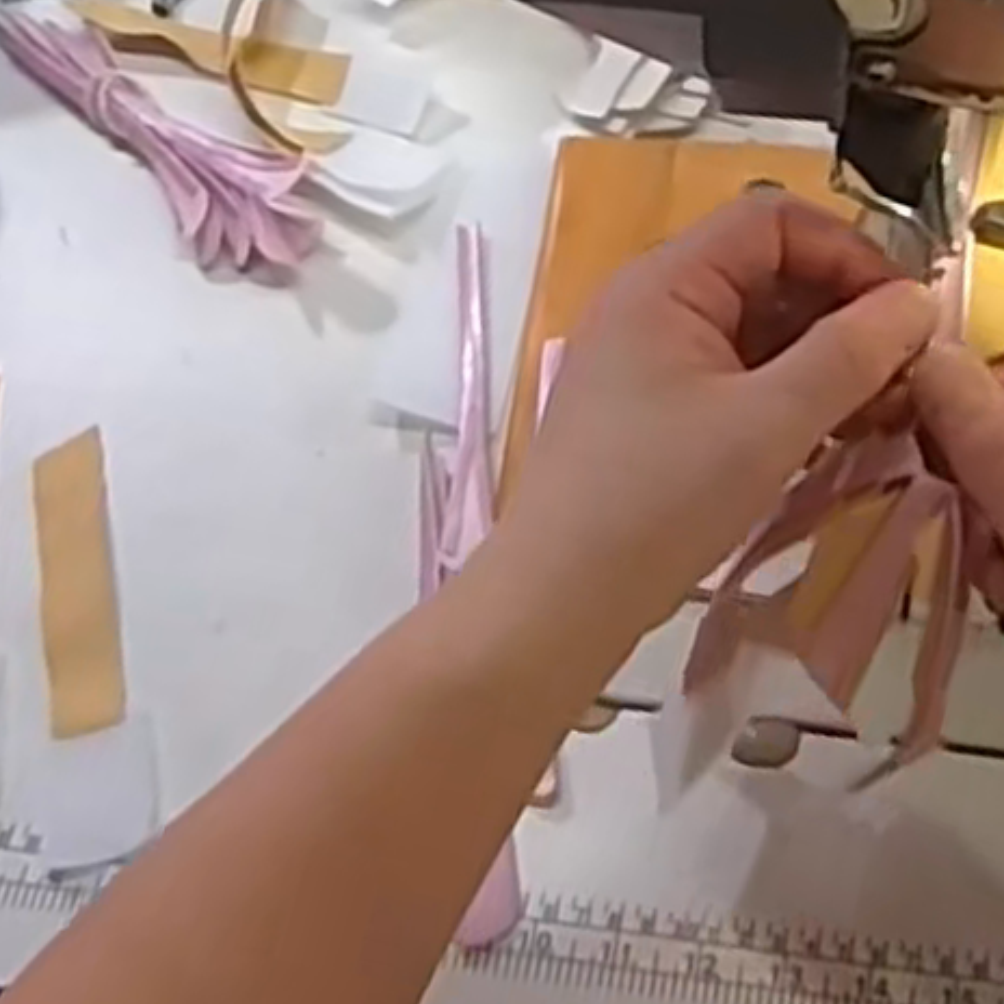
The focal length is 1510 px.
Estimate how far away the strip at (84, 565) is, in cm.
53.9
